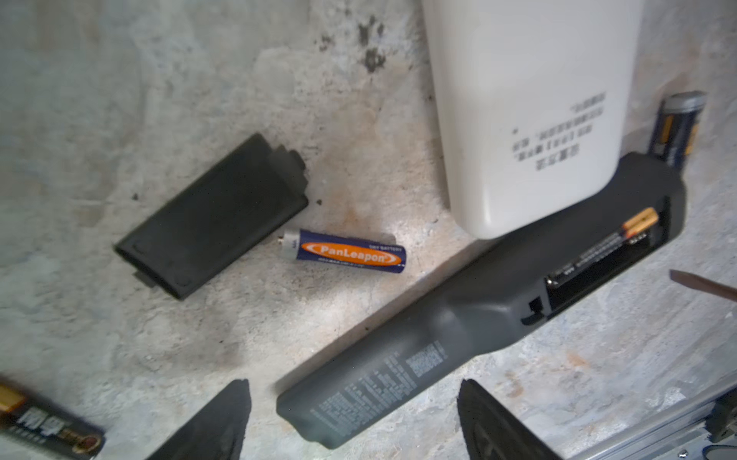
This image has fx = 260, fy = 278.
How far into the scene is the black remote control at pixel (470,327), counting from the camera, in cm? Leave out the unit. 10.4
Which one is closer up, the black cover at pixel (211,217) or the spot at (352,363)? black cover at pixel (211,217)
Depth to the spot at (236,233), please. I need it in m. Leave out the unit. 0.079
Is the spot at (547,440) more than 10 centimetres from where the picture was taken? Yes
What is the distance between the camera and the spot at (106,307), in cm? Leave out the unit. 8.3
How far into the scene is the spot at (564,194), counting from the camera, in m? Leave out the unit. 0.081
